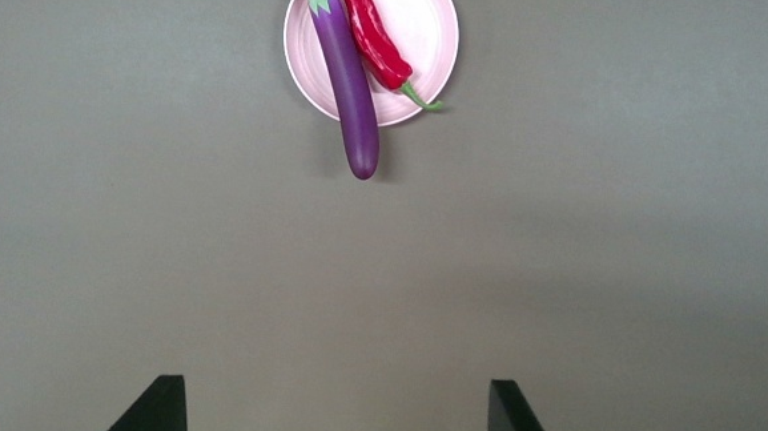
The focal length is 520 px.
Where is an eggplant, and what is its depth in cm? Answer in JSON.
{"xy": [358, 121], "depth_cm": 55.8}
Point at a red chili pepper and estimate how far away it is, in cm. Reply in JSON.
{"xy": [382, 56], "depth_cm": 57.6}
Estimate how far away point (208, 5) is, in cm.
60.6
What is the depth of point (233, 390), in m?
0.69
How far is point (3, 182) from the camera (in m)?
0.65
